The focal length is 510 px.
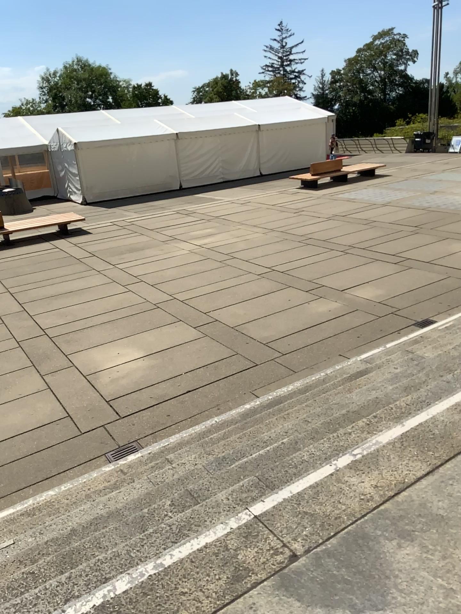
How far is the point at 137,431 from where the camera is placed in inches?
192

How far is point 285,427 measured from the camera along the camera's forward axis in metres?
3.47

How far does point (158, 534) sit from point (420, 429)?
53.8 inches

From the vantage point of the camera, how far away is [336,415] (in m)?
3.37

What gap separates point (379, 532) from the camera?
194 cm

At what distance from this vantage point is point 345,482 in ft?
7.34

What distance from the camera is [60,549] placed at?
2.44m

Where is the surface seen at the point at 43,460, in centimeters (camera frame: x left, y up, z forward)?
(164, -141, 447)

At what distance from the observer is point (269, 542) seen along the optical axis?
1.95 metres

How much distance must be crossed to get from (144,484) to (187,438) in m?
1.10

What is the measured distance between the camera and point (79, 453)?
4582 millimetres

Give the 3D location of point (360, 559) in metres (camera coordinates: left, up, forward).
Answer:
(-0.47, -0.94, 1.84)

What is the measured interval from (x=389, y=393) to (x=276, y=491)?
4.88ft

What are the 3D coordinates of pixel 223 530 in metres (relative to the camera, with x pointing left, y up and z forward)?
(0.02, -0.91, 2.02)

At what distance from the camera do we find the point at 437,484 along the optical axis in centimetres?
215
